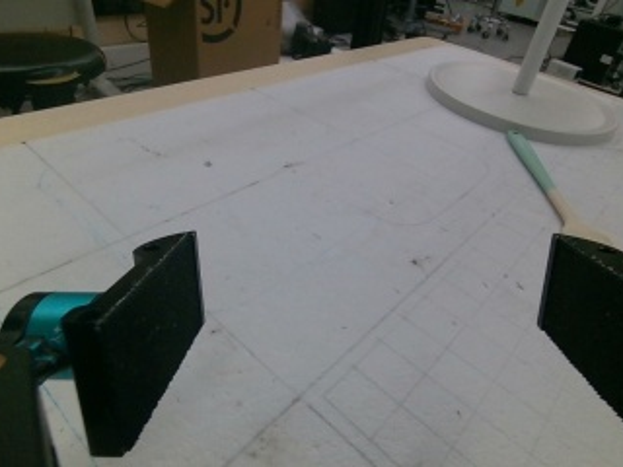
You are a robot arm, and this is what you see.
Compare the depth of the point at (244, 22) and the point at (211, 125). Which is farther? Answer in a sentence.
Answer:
The point at (244, 22) is further away.
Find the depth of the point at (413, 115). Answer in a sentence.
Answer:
I'd say 0.403m.
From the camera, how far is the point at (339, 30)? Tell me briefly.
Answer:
3.102m.
